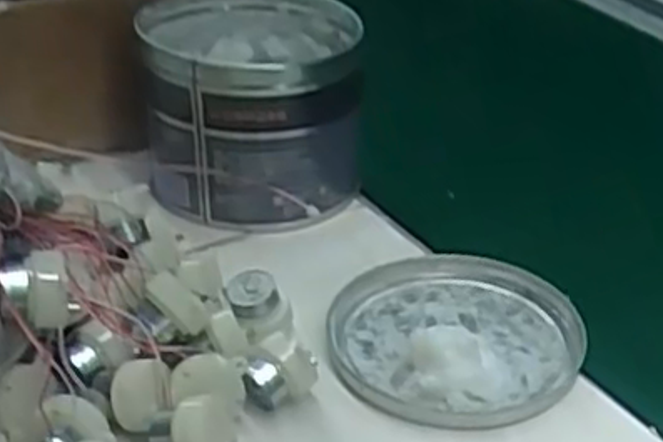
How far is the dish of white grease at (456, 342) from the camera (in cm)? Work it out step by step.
Opposite edges: (326, 342), (587, 342)
Real size ~ 13.8 cm
Apparent size = 587 - 326 = 261 px
Focal length ~ 1010 px
Distance from the camera = focal length * real size / apparent size = 1010 * 13.8 / 261 = 53.4 cm
